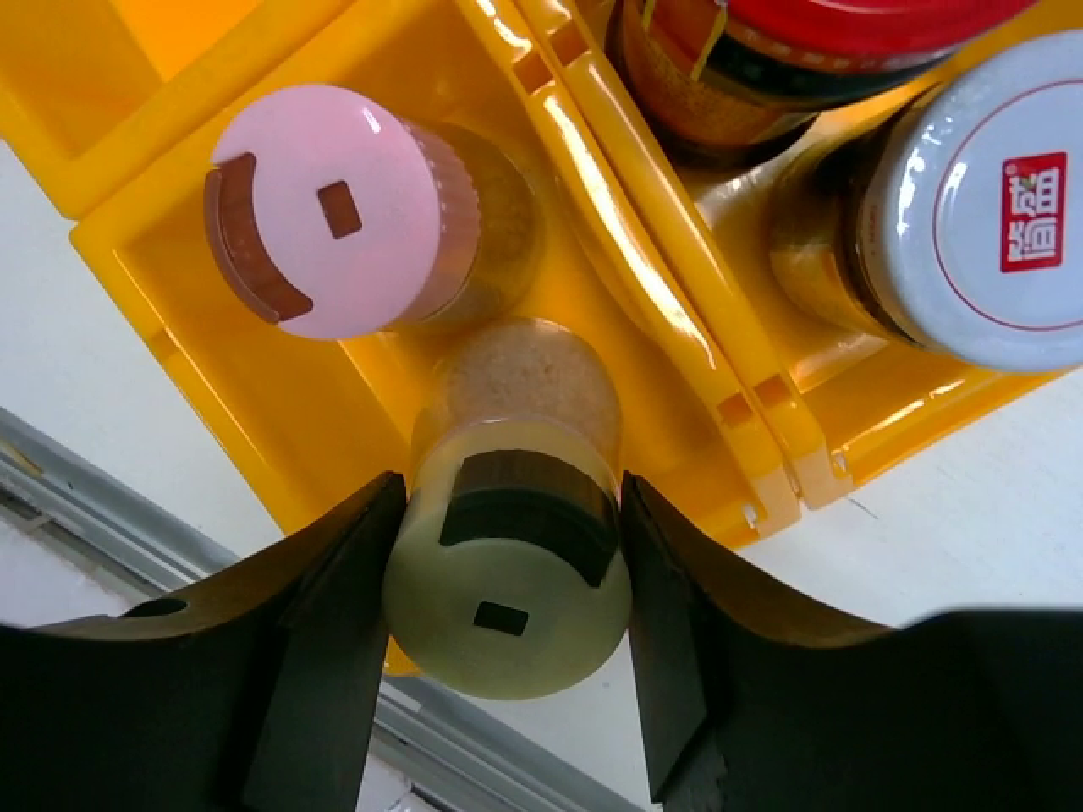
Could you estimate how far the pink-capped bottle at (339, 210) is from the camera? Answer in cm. The camera is 12.3 centimetres from the pink-capped bottle at (339, 210).
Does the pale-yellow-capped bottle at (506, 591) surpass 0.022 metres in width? yes
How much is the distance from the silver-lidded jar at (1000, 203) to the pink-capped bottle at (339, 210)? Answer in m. Roughly 0.123 metres.
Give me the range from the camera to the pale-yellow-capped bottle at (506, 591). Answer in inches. 4.4 inches, roughly.
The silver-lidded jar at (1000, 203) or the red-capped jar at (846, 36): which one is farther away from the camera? The silver-lidded jar, I'd say.
